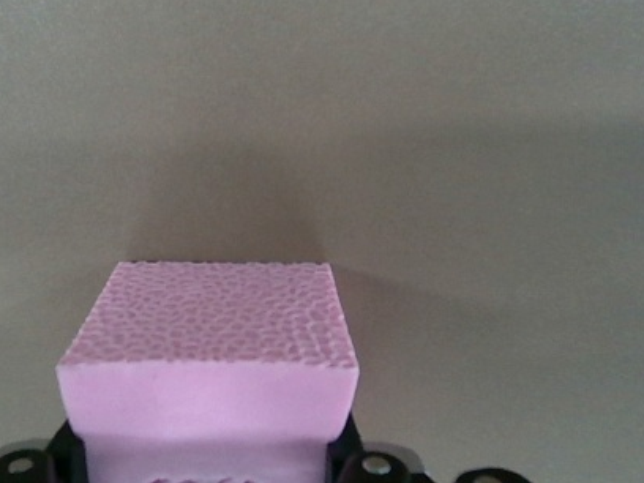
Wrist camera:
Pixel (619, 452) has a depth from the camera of 8 in.
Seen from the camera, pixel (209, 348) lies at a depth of 5 in.
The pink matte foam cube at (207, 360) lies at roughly 5 in from the camera.
